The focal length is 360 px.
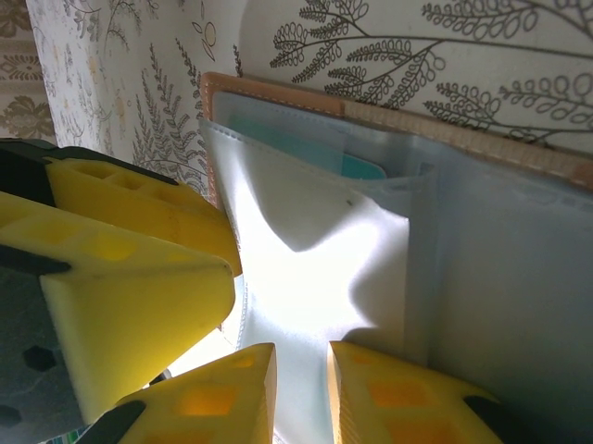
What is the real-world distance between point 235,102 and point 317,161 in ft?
0.125

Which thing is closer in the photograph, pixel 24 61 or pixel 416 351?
pixel 416 351

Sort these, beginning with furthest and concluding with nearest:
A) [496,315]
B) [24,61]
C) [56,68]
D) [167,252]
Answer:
[24,61]
[56,68]
[167,252]
[496,315]

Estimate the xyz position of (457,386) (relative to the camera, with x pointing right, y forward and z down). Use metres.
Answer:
(0.029, 0.066, 0.031)

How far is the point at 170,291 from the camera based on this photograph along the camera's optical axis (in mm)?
78

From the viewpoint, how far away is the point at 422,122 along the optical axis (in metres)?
0.067

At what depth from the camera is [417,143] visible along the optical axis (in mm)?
68

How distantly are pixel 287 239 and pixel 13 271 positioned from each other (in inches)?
2.37

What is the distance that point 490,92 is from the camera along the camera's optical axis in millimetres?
57

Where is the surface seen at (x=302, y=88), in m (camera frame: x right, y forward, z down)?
(0.001, 0.090, -0.033)

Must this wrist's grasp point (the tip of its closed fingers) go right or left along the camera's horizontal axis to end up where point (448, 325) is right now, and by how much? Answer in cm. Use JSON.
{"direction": "right", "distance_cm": 2.8}

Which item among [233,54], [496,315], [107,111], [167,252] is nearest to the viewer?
[496,315]

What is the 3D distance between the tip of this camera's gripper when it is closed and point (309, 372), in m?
0.019

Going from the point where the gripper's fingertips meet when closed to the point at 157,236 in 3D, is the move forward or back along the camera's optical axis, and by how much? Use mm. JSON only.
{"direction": "forward", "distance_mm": 19}

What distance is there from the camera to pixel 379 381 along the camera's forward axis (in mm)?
70

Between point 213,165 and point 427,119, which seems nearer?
point 427,119

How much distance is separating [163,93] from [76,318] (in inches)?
4.84

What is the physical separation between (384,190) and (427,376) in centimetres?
3.8

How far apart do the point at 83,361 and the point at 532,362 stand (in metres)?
0.081

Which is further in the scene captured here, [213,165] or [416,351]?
[213,165]

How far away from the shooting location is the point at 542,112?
0.052 meters

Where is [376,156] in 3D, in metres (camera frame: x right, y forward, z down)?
(0.016, 0.075, -0.014)

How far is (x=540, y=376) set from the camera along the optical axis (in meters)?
0.060

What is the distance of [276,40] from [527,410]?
0.322ft

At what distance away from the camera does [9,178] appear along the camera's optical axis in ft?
0.352

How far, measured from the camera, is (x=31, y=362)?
0.220 ft

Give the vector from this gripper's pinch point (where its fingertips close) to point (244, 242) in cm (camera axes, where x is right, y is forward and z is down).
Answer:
(-1.9, 2.5, -2.9)
